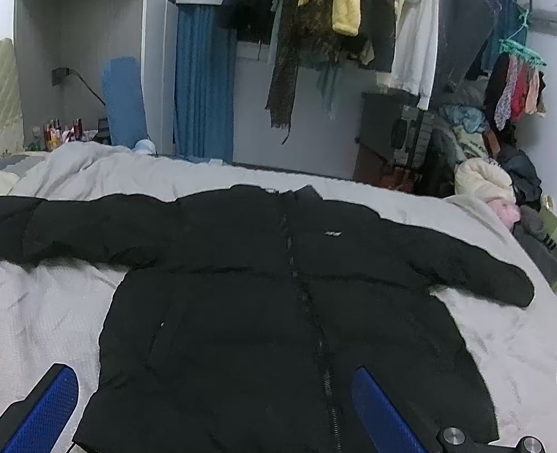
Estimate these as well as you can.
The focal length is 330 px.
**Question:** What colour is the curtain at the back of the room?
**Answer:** The curtain is blue.

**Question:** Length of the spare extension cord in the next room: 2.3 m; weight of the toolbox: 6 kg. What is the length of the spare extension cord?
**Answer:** The spare extension cord is 2.3 m long.

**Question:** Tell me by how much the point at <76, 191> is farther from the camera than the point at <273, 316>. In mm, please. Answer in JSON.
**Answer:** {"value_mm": 300}

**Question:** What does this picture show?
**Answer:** It shows a zip-up jacket laid flat on a pale covering in a room with hanging clothes and piled belongings.

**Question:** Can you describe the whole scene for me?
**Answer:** A dark zip-up jacket is spread out on a pale sheet with its sleeves stretched to the sides. Behind it, clothes hang from above, with a blue curtain, a dark suitcase and piles of clothing further back. Parts of a gripper with blue pieces show along the bottom edge.

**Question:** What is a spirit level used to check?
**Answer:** A spirit level checks whether a surface is perfectly horizontal or vertical.

